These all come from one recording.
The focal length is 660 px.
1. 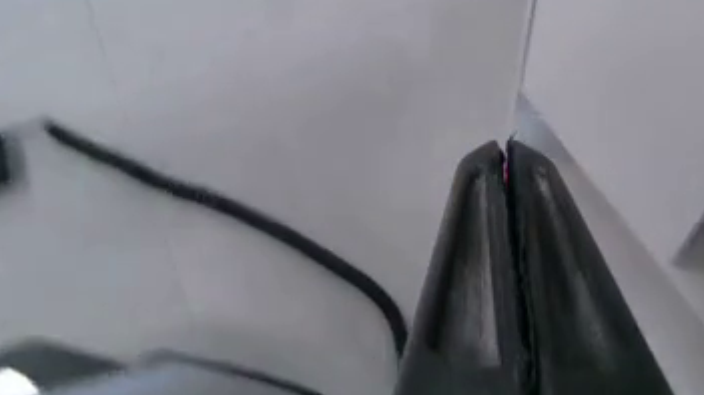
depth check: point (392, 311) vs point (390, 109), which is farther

point (390, 109)

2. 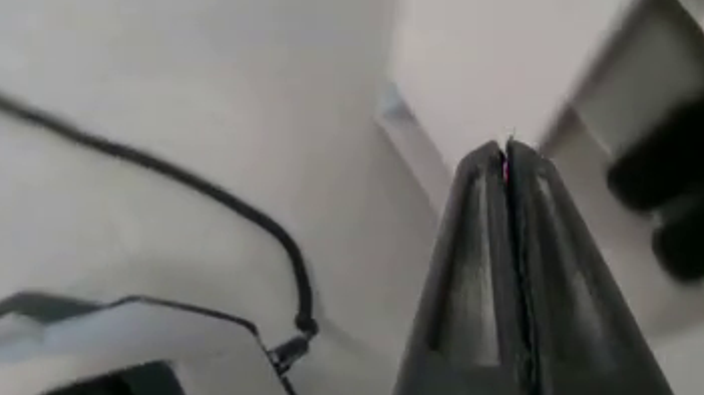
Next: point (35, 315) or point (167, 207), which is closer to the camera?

point (35, 315)

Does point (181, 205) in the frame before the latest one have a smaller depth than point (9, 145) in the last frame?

yes

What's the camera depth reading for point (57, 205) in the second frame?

roughly 92.8 centimetres

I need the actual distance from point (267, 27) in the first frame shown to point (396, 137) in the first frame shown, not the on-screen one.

roughly 27.1 centimetres

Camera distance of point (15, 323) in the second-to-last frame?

roughly 72.5 centimetres

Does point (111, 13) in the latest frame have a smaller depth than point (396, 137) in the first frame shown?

no

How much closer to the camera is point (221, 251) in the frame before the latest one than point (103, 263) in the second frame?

15.1 centimetres

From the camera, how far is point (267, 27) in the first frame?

roughly 94.1 centimetres

